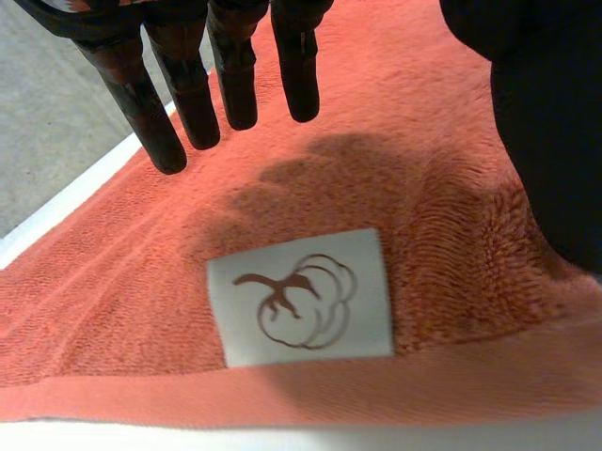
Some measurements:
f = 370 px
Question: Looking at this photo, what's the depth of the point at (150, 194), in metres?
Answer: 0.246 metres

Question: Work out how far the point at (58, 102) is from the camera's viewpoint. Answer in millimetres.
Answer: 587 millimetres

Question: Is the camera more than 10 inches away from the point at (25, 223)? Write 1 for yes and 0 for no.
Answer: 1

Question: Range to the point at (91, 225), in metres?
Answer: 0.249 metres

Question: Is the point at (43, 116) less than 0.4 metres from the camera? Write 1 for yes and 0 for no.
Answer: 0

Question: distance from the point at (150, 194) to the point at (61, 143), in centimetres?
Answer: 47.3 centimetres

